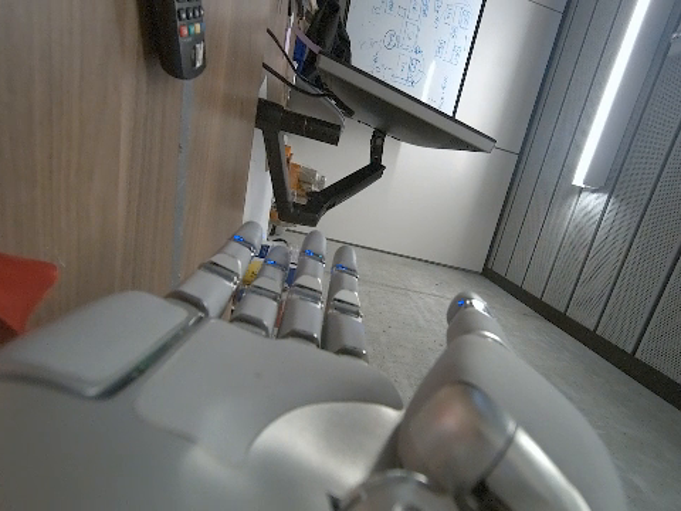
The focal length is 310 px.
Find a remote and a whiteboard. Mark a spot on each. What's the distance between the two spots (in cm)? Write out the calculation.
Remote: at (186, 58), depth ≈ 20.6 cm
Whiteboard: at (410, 34), depth ≈ 181.9 cm
Offset across the image ≈ 116.7 cm
Depth offset = 181.9 − 20.6 = 161.3 cm
Straight-line distance = √(offset across the image² + depth offset²) = √(116.7² + 161.3²) = 199.1 cm
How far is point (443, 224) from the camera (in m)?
2.394
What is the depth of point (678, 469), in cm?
82.7
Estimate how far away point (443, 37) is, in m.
1.848
